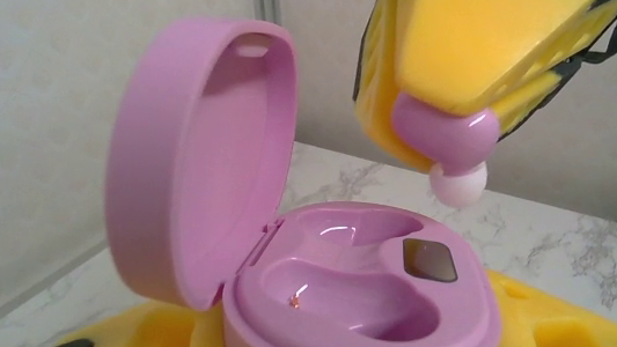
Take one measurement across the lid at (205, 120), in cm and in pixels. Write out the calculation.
Actual span: about 3.5 cm
Opposite edges: (173, 302), (224, 21)
Span in the image = sqrt((224 - 173)^2 + (302 - 21)^2) = 286 px
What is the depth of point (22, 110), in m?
0.499
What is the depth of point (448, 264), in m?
0.074
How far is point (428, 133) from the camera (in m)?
0.085
